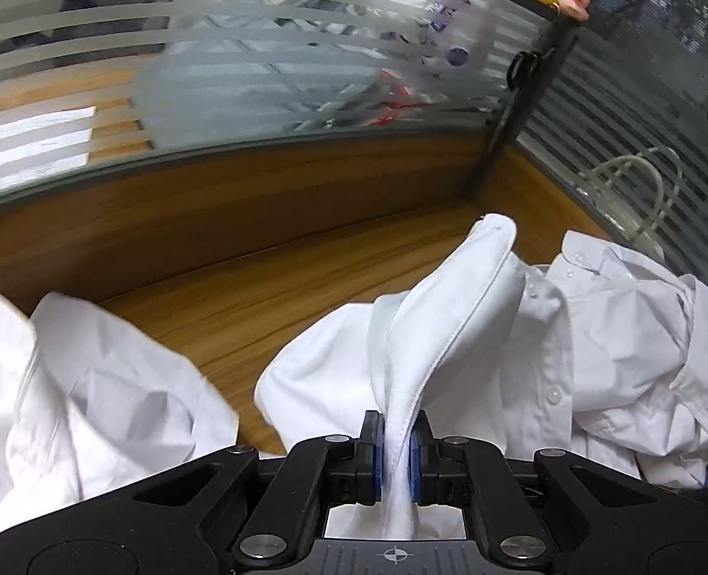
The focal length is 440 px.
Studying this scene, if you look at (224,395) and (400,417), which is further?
(224,395)

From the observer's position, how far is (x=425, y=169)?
2.001 ft

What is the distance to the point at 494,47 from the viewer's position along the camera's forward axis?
50.3 centimetres

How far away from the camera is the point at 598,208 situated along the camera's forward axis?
0.583 meters

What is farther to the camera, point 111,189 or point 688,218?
point 688,218

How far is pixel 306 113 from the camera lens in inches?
16.98

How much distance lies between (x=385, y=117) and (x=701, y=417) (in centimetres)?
54.3

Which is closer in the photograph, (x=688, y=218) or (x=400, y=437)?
(x=400, y=437)

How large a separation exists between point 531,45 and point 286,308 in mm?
501

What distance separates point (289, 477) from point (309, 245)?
46.5cm

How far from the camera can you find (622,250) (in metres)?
0.532

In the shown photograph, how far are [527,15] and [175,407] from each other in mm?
613

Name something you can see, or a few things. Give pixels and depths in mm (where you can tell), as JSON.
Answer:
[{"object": "crumpled white shirt", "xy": [460, 327]}, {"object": "wooden desk", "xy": [282, 291], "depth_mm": 476}]

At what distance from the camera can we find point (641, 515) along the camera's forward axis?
6.1 cm

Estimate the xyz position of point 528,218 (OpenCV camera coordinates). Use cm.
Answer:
(27.9, -11.4, 66.3)

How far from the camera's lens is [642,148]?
0.507 m

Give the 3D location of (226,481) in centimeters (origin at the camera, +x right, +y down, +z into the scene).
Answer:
(-2.8, 4.1, 8.5)

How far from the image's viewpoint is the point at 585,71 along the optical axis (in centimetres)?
52.8
